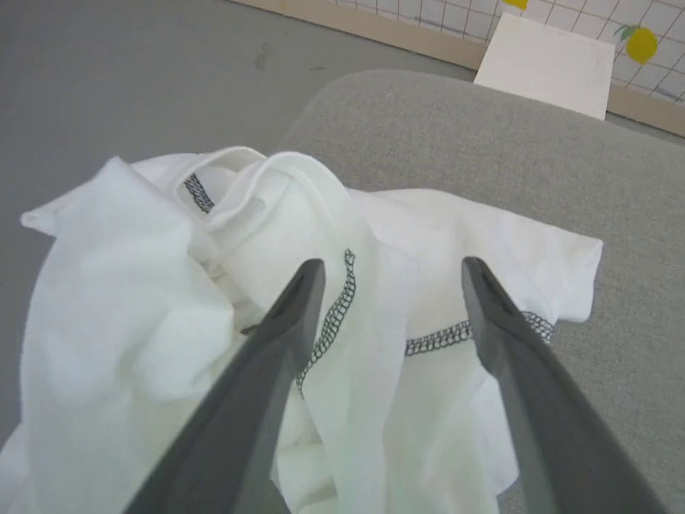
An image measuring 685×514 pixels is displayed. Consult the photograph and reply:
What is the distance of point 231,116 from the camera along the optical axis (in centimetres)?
83.8

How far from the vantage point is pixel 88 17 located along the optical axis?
3.569 ft

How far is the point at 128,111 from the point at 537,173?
3.201 ft

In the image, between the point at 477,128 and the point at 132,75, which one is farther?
the point at 132,75

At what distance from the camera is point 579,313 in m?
0.17

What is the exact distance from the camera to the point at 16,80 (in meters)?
1.00

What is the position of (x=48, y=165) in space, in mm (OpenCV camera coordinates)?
(-681, -214, 854)

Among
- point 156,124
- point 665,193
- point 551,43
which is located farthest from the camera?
point 156,124

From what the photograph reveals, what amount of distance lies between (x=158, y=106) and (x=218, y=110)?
0.16 m

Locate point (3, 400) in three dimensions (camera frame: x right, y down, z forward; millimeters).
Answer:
(-585, 249, 640)

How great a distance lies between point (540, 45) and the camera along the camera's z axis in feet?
2.05

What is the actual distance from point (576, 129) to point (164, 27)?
3.812ft

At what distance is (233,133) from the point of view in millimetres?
812

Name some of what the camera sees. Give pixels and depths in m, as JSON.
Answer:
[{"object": "white box", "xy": [544, 64], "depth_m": 0.604}, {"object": "floor", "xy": [68, 71], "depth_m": 0.986}]

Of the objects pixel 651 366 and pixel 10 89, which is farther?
pixel 10 89

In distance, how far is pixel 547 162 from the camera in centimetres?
25.8

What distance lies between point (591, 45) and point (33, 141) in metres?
1.26

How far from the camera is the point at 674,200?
23.0 cm
